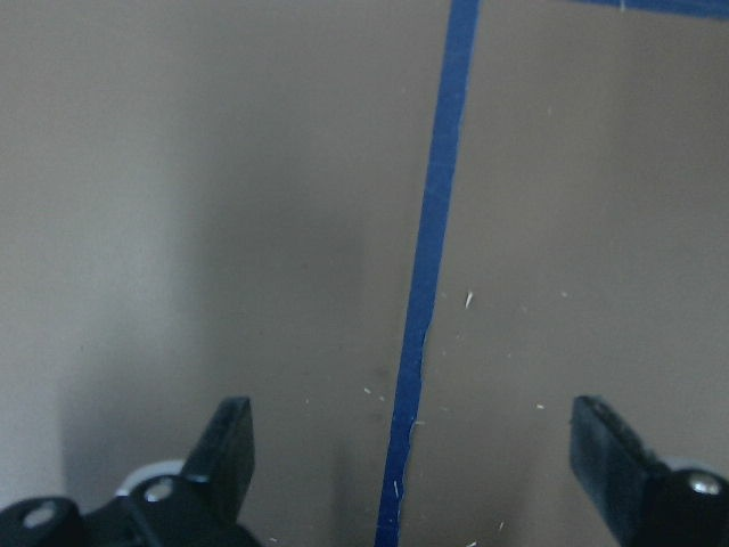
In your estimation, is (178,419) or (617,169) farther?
(178,419)

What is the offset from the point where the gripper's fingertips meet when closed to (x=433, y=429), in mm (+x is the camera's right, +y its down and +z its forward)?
(13, 24, 54)

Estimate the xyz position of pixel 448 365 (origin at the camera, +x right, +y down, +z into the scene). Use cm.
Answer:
(2.9, 3.6, 20.8)

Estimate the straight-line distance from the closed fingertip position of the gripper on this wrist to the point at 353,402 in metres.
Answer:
0.058

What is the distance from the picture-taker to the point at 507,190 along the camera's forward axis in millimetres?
194

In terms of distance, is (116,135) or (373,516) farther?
(373,516)

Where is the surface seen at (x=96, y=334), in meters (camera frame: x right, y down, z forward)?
(-0.109, 0.024, 0.208)

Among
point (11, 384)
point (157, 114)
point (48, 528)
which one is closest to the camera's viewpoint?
point (48, 528)

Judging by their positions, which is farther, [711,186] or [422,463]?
[422,463]

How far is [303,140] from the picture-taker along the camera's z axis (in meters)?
0.192

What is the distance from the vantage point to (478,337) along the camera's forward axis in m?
0.205

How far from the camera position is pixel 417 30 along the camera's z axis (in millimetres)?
183

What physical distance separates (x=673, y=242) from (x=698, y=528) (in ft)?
0.457

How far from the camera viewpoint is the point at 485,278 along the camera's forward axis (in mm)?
200

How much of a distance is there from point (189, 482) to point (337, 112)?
13.1 centimetres

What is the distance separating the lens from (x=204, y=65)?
0.187 metres

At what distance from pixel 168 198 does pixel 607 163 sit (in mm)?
161

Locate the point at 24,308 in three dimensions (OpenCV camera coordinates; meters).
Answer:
(-0.136, 0.014, 0.207)

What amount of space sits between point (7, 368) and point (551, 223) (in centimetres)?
22.0

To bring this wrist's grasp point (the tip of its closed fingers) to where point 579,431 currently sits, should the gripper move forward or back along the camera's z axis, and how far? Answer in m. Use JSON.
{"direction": "back", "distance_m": 0.022}

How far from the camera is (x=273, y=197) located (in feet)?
0.643

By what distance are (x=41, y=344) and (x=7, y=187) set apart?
0.202 ft

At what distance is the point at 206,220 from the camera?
19.8 cm

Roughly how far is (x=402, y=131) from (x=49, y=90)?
12.7cm

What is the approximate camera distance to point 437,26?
0.183 metres

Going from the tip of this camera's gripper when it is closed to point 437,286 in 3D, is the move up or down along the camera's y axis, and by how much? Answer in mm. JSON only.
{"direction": "up", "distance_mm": 33}

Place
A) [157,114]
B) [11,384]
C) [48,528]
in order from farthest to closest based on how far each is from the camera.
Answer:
[11,384] > [157,114] > [48,528]
